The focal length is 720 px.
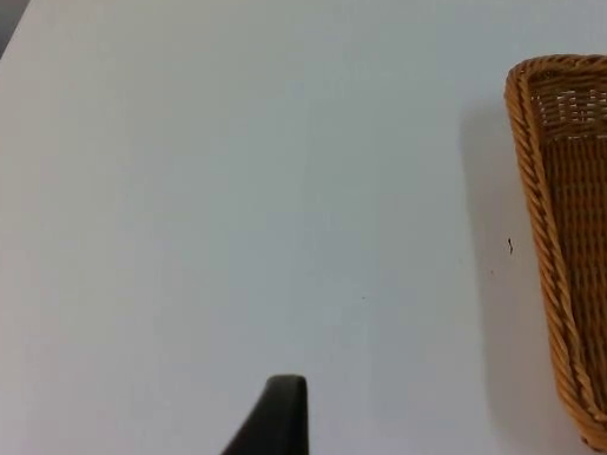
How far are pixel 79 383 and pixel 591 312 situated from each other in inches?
12.30

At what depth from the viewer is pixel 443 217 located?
20.09 inches

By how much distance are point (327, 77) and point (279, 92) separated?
0.044m

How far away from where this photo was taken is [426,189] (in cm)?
52.8

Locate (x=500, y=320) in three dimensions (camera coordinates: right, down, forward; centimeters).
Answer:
(12.4, 5.9, 45.4)

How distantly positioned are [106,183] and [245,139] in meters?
0.110

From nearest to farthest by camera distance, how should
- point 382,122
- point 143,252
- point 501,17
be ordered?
1. point 143,252
2. point 382,122
3. point 501,17

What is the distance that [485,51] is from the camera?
0.631 metres

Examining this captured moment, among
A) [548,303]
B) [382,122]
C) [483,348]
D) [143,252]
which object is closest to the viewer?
[548,303]

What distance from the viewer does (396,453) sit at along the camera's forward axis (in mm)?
403

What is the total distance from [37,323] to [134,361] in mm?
72

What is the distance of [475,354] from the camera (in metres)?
0.440

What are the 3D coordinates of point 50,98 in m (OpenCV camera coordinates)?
(-0.210, -0.107, 0.612)

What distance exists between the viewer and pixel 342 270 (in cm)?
48.5

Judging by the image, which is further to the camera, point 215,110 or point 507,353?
point 215,110

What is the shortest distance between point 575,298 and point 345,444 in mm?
170

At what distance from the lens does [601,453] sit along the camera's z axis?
397 millimetres

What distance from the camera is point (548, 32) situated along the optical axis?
2.115 feet

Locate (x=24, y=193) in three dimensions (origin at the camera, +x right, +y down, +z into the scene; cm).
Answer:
(-20.5, -2.5, 54.3)

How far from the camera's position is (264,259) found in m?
0.494

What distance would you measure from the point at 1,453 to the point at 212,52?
1.230ft

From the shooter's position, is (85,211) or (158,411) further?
(85,211)

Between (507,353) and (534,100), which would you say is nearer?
(507,353)
